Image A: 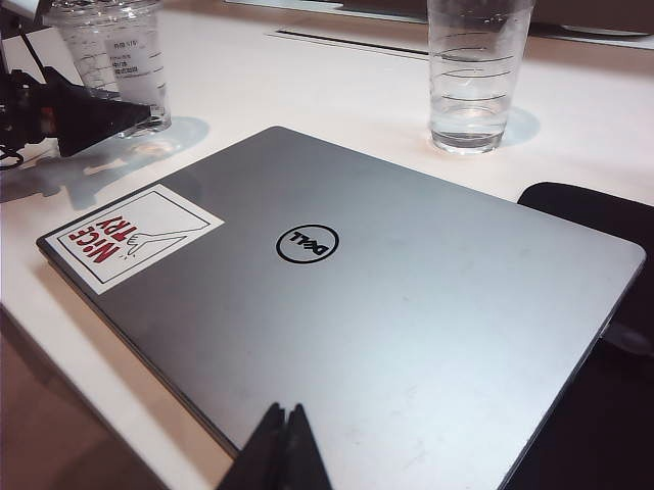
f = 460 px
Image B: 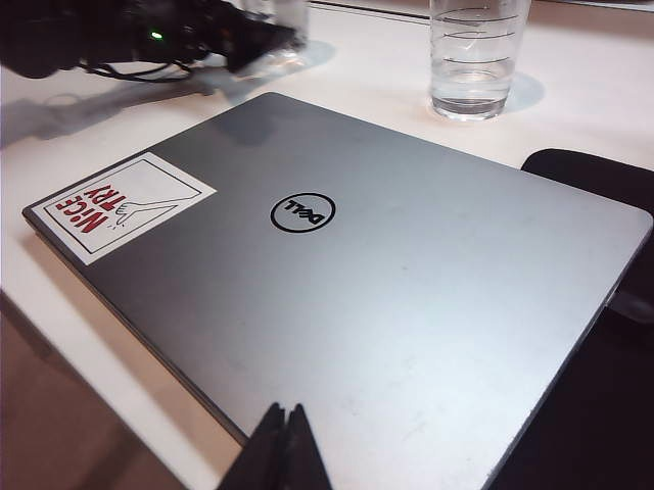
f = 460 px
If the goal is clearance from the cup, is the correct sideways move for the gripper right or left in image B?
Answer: left
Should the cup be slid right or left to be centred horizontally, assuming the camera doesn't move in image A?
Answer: left
